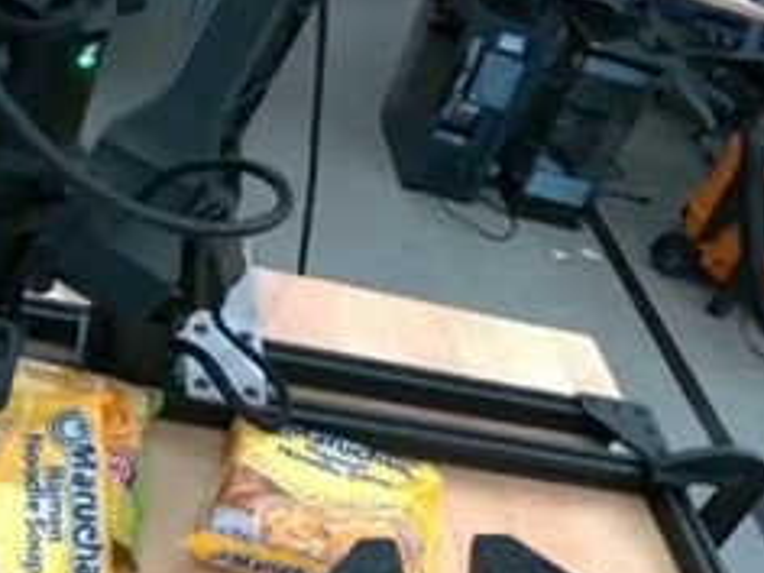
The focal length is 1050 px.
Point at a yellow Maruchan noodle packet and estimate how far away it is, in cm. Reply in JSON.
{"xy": [318, 493], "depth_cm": 56.7}
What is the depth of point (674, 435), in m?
2.42
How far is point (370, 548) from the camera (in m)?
0.10
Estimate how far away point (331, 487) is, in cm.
57.5
